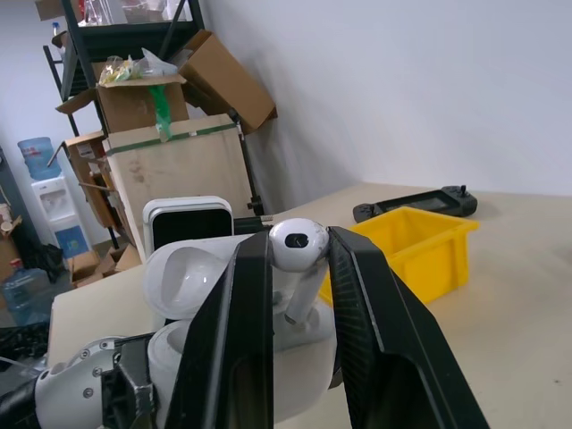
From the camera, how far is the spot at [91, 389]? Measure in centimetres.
~21 cm.
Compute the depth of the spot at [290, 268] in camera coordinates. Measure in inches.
~4 in.
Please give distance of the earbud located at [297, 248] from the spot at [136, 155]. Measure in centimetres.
~101 cm.
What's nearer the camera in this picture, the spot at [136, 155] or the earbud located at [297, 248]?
The earbud located at [297, 248].
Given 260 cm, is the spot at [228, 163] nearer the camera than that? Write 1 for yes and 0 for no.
1
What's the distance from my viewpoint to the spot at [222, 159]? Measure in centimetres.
~113 cm.
